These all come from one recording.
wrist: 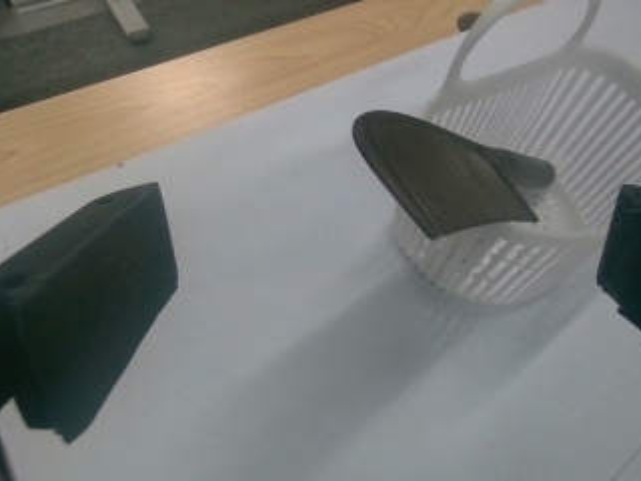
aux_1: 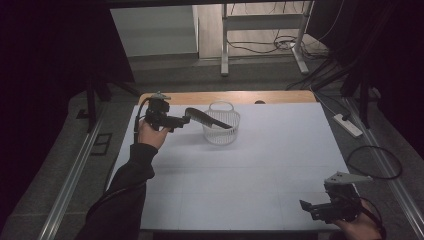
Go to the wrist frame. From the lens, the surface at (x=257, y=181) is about 0.281 m away.
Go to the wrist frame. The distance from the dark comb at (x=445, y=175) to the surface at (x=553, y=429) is 0.160 m.
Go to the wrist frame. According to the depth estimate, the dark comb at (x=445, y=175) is 0.140 m from the camera.
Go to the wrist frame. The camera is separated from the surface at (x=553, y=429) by 0.212 m.
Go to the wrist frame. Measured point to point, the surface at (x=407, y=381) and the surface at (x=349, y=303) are 0.052 m apart.
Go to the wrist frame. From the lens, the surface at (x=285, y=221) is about 0.267 m away.
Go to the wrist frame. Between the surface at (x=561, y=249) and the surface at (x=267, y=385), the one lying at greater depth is the surface at (x=267, y=385).
